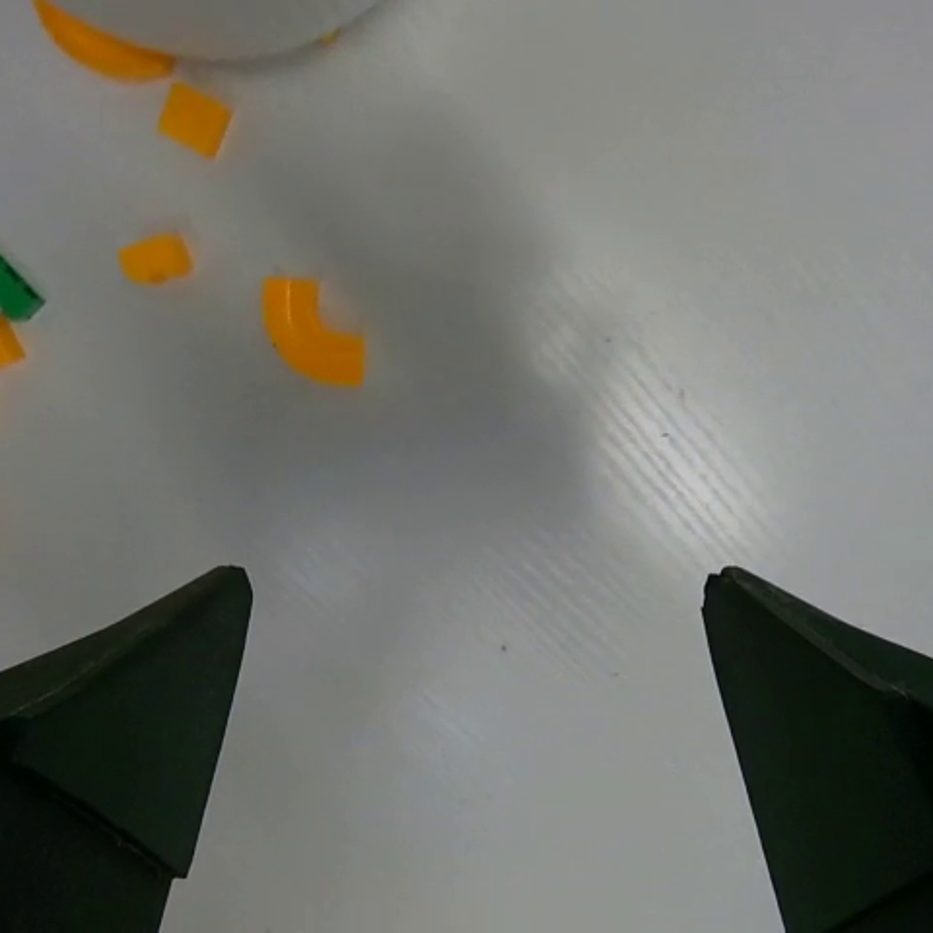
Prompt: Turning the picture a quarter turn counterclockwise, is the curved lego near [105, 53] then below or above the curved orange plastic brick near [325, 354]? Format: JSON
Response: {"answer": "below"}

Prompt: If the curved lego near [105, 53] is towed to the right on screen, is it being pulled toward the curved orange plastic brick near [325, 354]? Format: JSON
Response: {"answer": "yes"}

